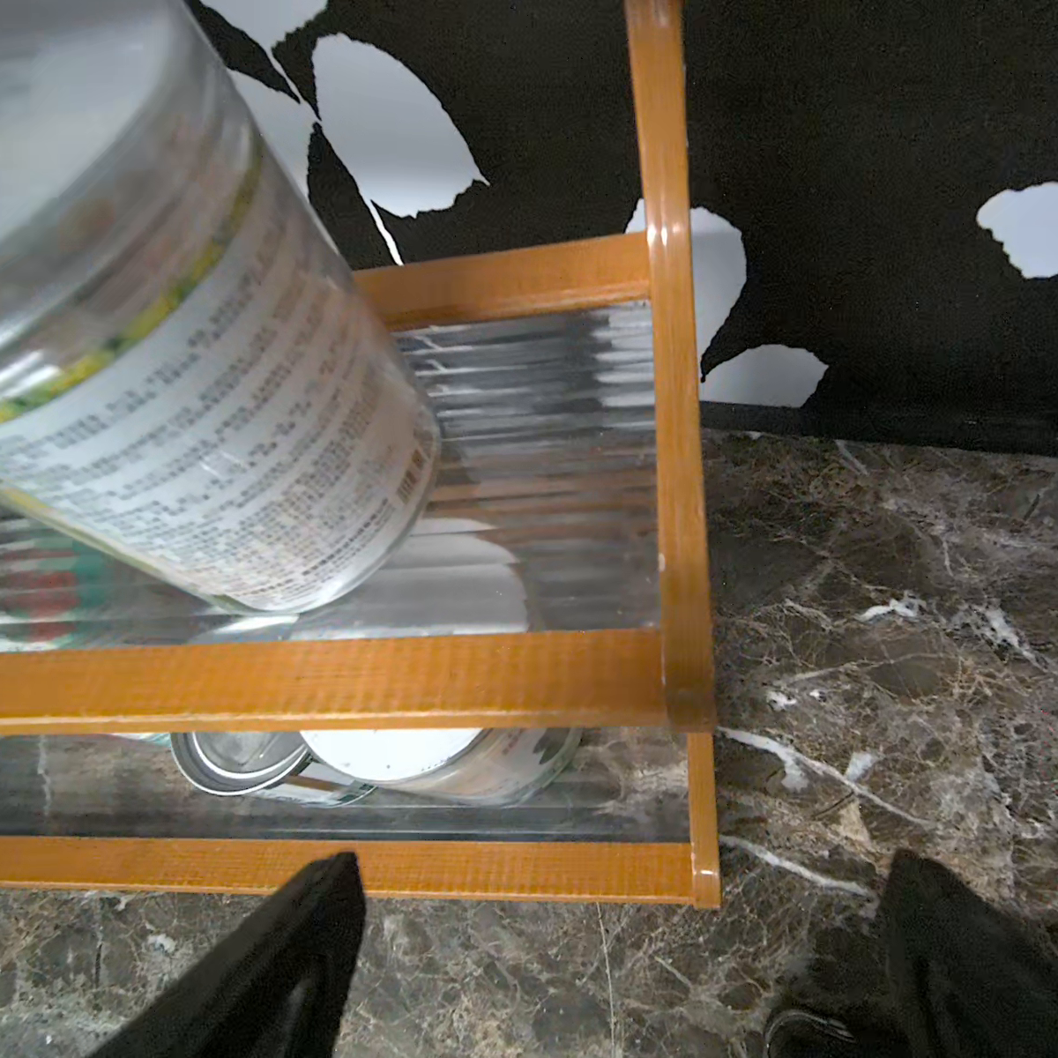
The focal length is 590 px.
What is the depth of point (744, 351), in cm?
33.3
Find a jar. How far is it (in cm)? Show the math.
Location: (72, 306)
Edges: (4, 503), (215, 55)
Size in pixels = √((215 − 4)² + (503 − 55)²) = 495 px
True size ≈ 7.5 cm
Distance from the camera = focal length × true size / size in pixels = 590 × 7.5 / 495 = 8.9 cm
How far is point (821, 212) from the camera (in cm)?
25.9
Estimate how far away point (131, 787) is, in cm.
31.0
